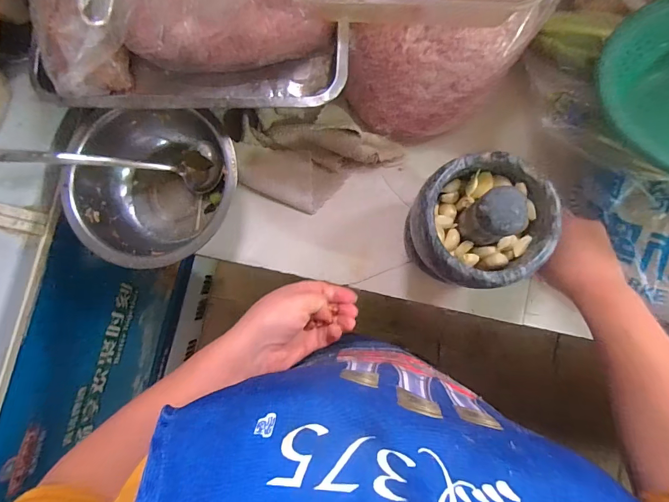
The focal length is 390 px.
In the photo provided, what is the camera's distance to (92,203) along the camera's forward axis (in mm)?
516

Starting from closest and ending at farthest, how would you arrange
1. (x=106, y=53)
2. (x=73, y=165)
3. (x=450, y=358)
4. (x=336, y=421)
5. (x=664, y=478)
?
(x=336, y=421)
(x=664, y=478)
(x=106, y=53)
(x=73, y=165)
(x=450, y=358)

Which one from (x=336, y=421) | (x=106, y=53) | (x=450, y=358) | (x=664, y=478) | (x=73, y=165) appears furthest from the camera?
(x=450, y=358)

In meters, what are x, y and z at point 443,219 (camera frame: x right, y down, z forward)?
(0.122, -0.035, 0.449)

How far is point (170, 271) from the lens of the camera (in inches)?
38.65

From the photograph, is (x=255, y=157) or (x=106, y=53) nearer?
(x=106, y=53)

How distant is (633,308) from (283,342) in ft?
1.099

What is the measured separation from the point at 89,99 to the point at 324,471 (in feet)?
1.534

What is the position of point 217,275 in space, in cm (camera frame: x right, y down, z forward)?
(-40.4, 8.3, 132.7)

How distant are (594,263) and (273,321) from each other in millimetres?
341

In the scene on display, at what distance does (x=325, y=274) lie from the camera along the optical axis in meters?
0.546

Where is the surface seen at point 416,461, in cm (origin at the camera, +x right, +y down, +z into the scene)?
(4.2, 10.8, 20.4)

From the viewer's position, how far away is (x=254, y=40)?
0.438m

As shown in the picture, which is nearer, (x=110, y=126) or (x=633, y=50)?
(x=633, y=50)

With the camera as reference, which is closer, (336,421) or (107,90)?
(336,421)

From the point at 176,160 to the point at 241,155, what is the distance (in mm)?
100

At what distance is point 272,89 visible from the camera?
47.3 cm

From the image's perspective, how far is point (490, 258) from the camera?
42.6 centimetres

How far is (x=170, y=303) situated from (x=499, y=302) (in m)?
0.823

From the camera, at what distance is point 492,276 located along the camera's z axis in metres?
0.397

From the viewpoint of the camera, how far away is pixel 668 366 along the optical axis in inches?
13.84

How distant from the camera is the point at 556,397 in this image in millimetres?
1175

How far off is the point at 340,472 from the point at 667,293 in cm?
44.6
